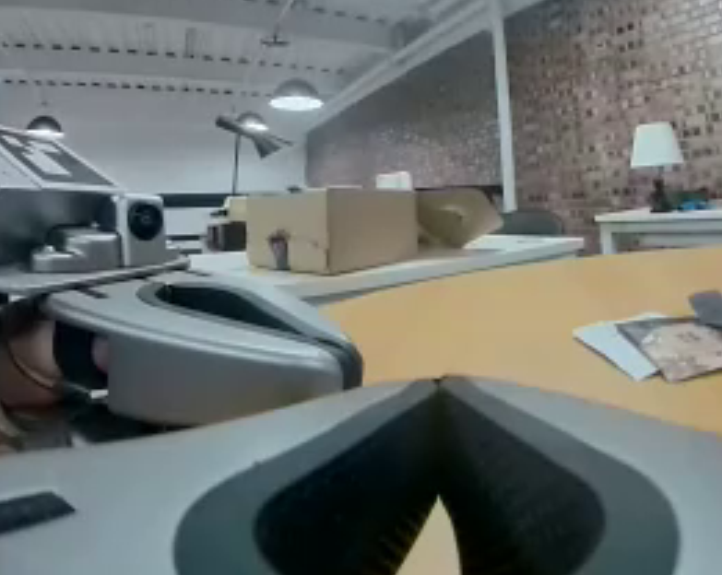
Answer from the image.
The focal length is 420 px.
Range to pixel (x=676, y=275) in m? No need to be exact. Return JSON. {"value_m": 0.4}
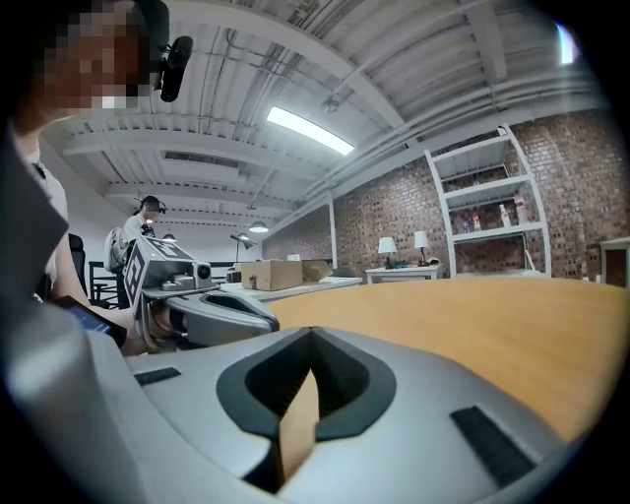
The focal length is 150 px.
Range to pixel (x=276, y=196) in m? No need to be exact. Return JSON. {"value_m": 3.9}
